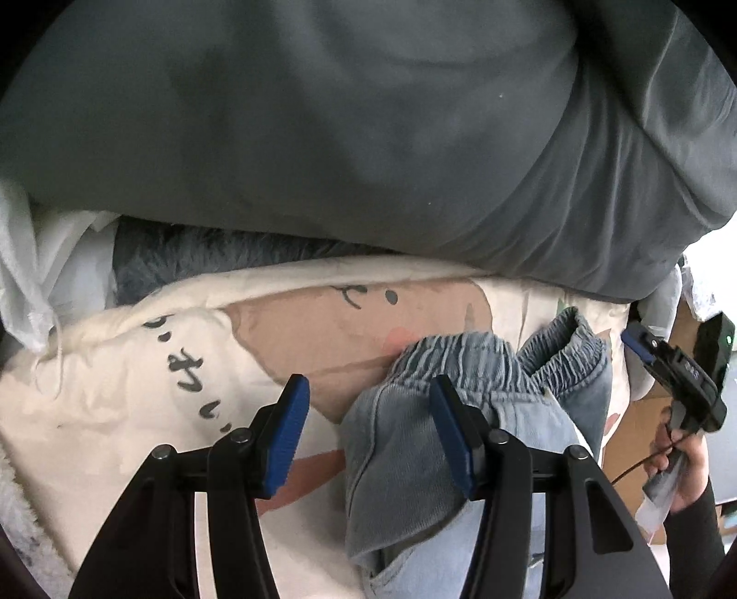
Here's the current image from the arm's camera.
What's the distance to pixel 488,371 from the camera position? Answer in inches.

4.9

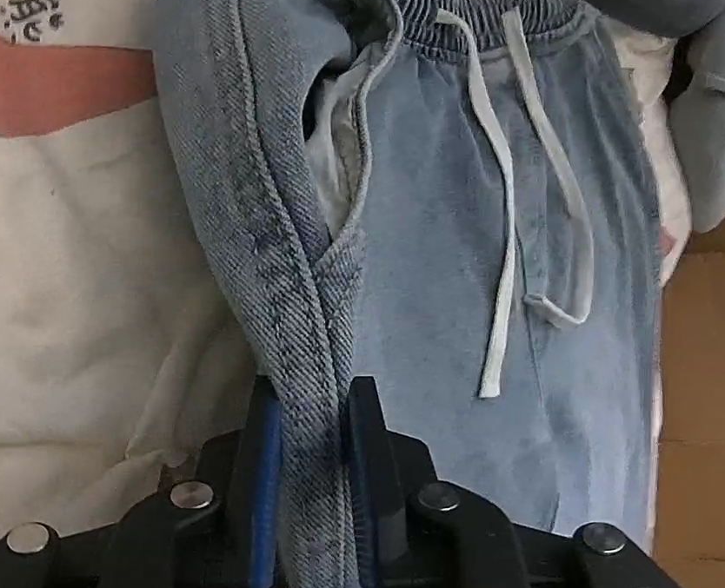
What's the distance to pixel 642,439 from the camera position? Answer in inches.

20.1

